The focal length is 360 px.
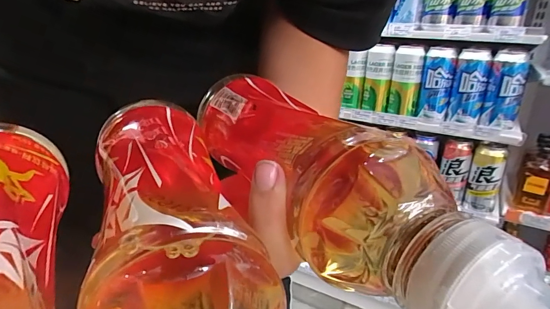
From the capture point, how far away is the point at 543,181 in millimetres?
748

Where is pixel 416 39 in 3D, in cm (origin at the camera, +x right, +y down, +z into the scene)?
(32.4, -26.3, 82.1)

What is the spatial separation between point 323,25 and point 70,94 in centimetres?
30.2

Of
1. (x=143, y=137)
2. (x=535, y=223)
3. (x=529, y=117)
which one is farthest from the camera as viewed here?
(x=529, y=117)

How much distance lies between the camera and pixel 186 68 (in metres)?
0.432

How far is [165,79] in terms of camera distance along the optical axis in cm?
43.6

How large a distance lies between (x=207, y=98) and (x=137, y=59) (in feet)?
0.731

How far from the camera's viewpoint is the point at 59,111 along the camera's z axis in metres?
0.416

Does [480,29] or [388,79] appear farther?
[388,79]

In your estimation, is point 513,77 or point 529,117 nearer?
point 513,77

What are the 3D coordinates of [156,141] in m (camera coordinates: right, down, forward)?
(-0.063, -0.007, 0.191)

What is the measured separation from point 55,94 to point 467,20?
810 millimetres

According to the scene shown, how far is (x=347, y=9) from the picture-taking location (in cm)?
32.4

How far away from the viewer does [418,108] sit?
0.845 m

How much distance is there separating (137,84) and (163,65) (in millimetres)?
39

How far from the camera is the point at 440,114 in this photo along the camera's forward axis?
0.818m

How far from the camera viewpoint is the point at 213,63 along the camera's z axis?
0.424 m

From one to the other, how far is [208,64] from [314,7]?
0.511 feet

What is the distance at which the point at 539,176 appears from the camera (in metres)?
0.764

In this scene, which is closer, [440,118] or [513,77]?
[513,77]

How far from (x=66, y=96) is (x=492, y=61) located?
790mm

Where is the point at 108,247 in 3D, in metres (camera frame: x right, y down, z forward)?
(-0.059, 0.033, 0.127)

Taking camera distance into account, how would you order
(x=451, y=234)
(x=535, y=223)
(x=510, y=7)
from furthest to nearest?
(x=535, y=223) > (x=510, y=7) > (x=451, y=234)
